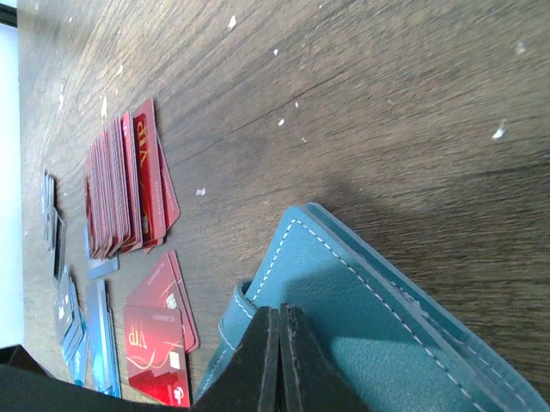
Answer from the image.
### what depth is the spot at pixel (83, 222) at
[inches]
Approximately 13 inches.

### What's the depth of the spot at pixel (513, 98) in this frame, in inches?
3 inches from the camera.

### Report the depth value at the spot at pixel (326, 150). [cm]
I'd say 11 centimeters.

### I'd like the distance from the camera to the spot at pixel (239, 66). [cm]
14 centimeters from the camera.

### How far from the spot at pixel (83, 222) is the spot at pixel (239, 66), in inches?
Best guess: 10 inches.

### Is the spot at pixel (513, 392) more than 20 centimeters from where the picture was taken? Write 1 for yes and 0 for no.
0

